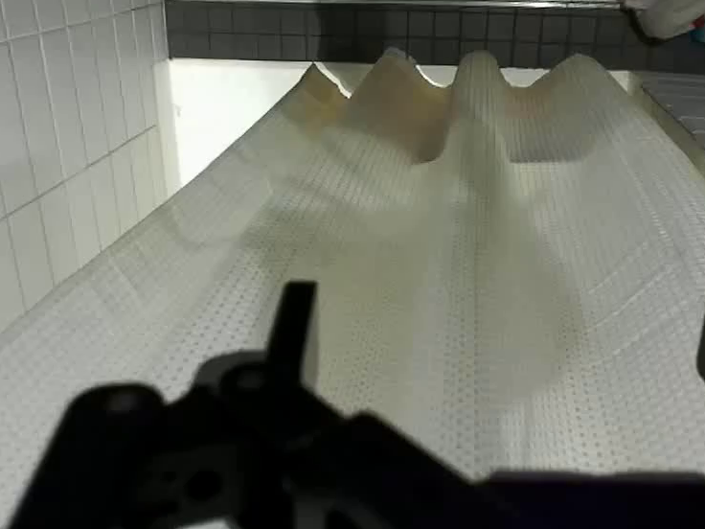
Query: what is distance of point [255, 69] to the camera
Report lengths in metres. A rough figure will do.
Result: The camera is 1.08 m from point [255, 69].
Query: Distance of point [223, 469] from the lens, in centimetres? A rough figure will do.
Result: Roughly 11 cm.
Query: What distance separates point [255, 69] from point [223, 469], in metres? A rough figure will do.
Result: ~1.03 m
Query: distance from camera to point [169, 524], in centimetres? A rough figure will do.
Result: Maybe 11 cm.
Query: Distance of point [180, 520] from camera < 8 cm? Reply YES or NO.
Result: NO
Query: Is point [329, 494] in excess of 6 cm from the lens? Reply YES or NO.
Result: YES
